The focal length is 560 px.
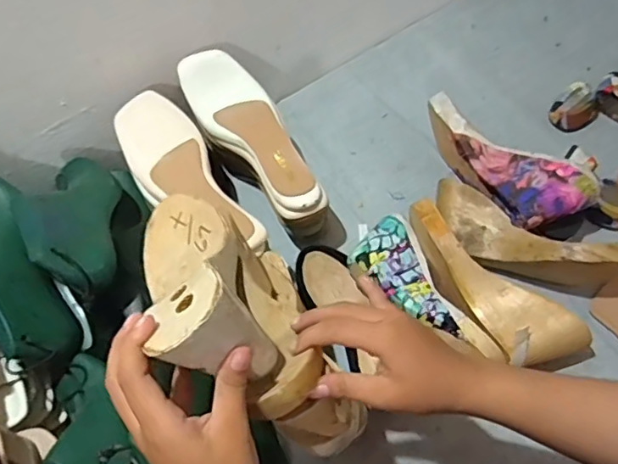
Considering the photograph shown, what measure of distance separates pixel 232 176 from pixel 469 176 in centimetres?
32.0

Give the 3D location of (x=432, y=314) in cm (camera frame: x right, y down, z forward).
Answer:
(13.1, 8.7, 57.1)

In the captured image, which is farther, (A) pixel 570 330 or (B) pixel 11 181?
(B) pixel 11 181

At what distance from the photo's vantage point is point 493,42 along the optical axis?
84.2 centimetres

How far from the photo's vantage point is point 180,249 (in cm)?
49.7

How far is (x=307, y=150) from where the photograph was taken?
80.7cm

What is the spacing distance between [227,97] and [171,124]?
0.07 metres

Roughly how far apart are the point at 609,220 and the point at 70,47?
0.63m

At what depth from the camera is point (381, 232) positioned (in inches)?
25.31

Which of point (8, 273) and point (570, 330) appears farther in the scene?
point (8, 273)

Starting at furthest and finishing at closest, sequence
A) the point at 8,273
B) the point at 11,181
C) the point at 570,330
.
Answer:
the point at 11,181
the point at 8,273
the point at 570,330

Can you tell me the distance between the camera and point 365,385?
0.39 m

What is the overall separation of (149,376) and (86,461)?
0.680 ft

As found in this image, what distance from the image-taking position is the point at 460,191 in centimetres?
65.5

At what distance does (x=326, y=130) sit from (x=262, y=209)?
149 mm

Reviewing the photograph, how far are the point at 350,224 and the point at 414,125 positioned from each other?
17.5 centimetres

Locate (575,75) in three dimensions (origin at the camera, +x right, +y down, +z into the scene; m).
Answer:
(0.380, -0.219, 0.778)

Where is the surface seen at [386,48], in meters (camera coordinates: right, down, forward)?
(0.123, -0.268, 0.864)

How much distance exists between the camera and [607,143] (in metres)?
0.75

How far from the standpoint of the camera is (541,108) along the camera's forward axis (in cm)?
76.8

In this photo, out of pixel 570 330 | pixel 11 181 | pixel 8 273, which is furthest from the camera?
pixel 11 181

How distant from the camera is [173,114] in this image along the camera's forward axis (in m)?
0.71
